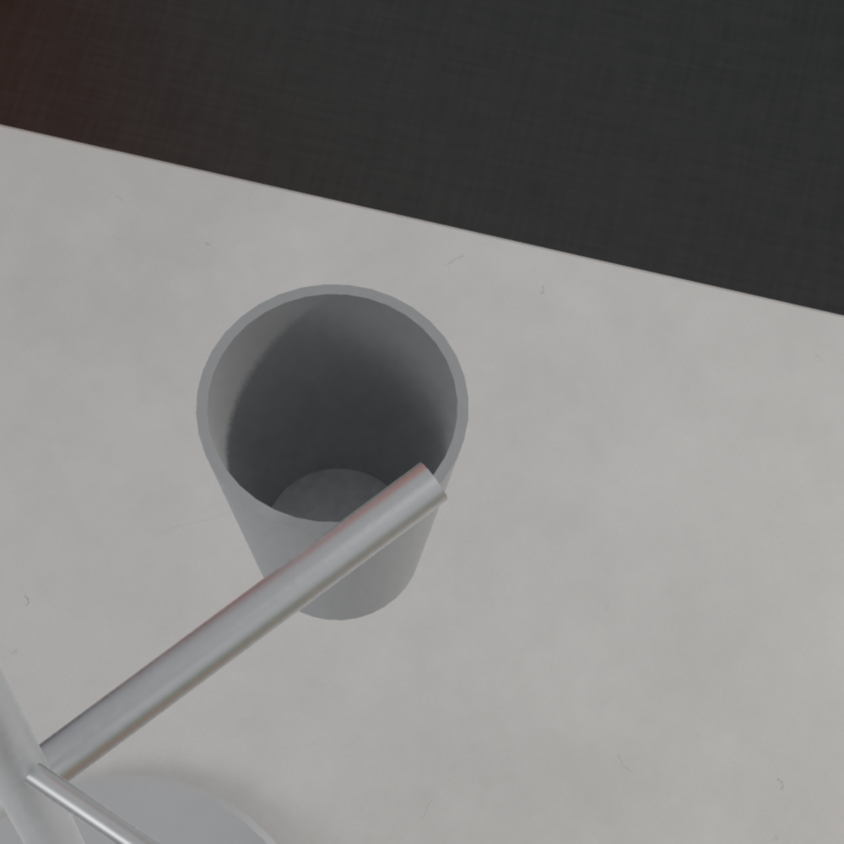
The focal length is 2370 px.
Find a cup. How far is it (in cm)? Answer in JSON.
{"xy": [330, 426], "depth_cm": 70.9}
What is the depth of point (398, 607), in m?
0.89
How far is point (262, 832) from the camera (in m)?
0.84
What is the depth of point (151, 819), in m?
0.84
